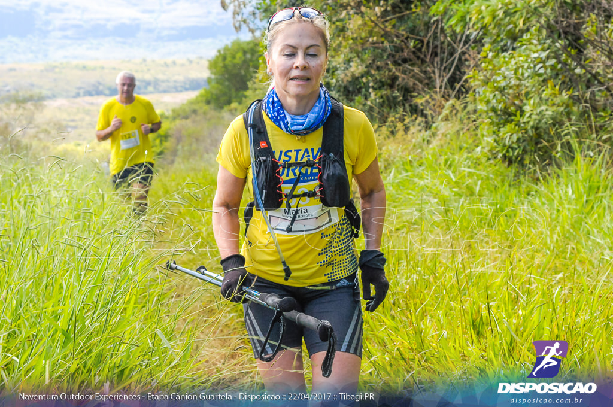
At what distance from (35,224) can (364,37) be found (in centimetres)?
749

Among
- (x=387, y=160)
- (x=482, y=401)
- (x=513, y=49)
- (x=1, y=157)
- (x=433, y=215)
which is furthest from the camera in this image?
(x=387, y=160)

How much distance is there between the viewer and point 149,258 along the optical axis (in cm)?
319

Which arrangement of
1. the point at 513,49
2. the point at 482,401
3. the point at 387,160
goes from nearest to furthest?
the point at 482,401, the point at 513,49, the point at 387,160

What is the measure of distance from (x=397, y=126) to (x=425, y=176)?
253 cm

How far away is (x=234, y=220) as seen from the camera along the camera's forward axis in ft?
7.38

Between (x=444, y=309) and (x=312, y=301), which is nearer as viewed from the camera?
(x=312, y=301)

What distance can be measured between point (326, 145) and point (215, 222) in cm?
58

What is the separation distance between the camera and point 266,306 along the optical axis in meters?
2.02

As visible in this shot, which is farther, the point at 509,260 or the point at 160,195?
the point at 160,195

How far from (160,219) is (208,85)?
47061mm

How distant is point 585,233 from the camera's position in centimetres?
390

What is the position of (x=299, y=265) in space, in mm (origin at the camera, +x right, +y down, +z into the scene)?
(-30, 267, 2205)

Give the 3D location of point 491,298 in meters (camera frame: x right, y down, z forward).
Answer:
(1.13, 0.58, 3.12)

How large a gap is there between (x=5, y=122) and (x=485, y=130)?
5.27 metres

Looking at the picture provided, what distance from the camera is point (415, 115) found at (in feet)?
27.2

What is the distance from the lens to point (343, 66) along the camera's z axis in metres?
10.5

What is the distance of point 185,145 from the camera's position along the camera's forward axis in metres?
27.6

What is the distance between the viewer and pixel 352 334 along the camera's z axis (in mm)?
2145

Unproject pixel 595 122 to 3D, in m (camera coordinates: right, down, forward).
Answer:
(2.81, -0.78, 4.98)

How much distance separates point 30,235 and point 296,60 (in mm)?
1925

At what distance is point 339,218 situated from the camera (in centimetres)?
227

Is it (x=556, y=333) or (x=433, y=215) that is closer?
(x=556, y=333)
